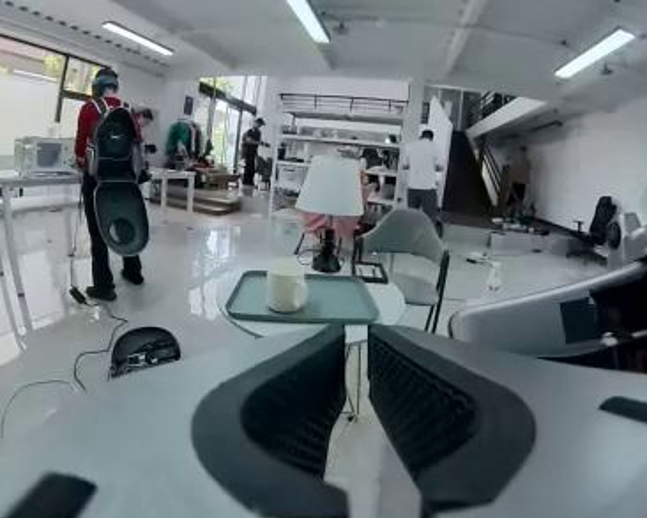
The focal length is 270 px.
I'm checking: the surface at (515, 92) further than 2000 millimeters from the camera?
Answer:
yes
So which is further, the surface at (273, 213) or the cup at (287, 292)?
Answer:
the surface at (273, 213)
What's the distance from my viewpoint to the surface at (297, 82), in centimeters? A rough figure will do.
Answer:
447 centimeters
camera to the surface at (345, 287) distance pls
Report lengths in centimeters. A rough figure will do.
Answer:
75 centimeters
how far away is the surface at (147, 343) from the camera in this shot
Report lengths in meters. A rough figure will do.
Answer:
1.22 meters
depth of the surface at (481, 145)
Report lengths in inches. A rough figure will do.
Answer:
198 inches
